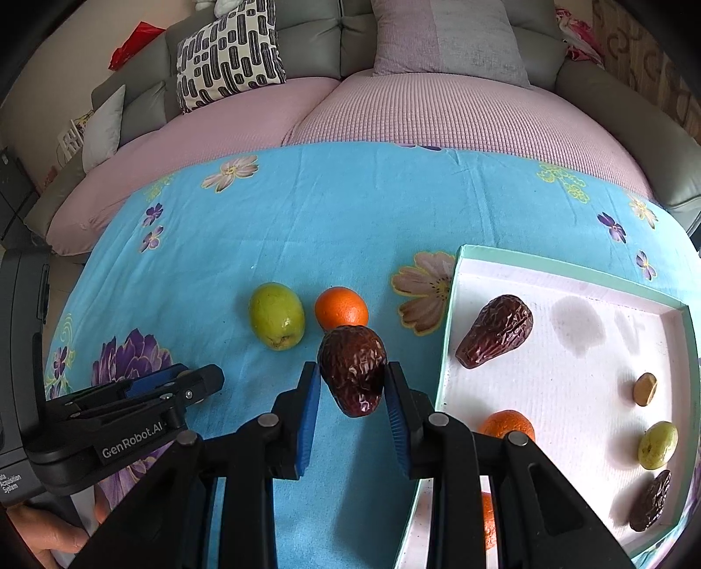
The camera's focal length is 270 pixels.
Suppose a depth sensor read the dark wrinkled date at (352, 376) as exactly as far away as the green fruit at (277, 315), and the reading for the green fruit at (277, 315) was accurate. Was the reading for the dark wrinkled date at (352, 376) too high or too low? too high
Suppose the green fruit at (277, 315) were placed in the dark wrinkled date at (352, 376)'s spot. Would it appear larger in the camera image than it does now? yes
